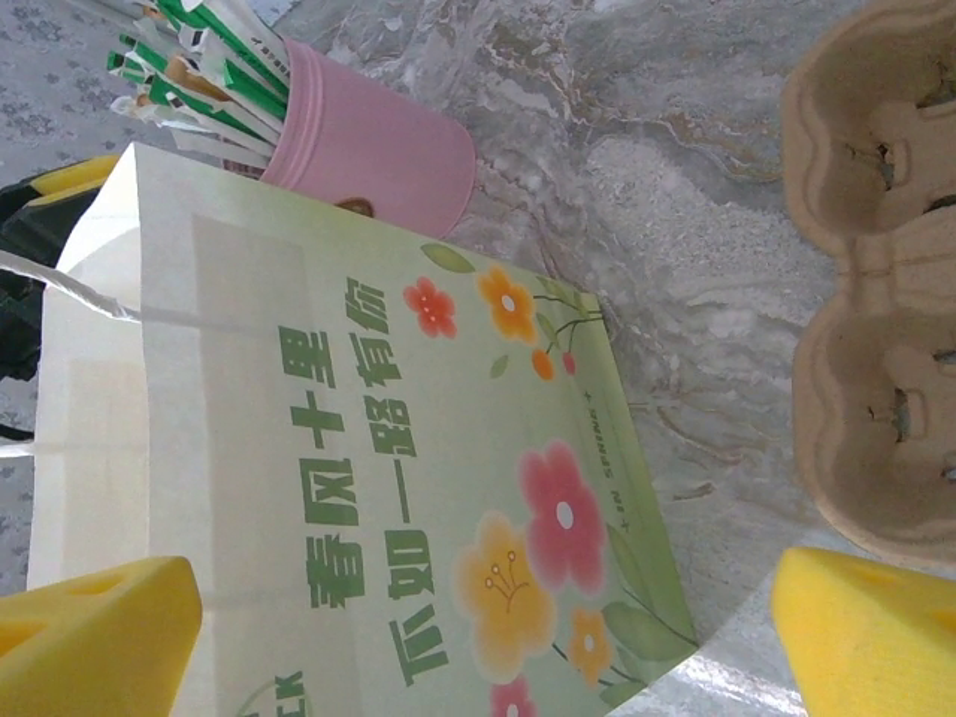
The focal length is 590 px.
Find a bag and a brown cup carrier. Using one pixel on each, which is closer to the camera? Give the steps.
Bag: at (363, 417), depth ~ 19.5 cm
Brown cup carrier: at (871, 97), depth ~ 24.7 cm
Comparison: 19.5 < 24.7
Answer: bag
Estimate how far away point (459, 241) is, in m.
0.462
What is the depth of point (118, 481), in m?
0.244
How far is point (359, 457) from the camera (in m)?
0.187
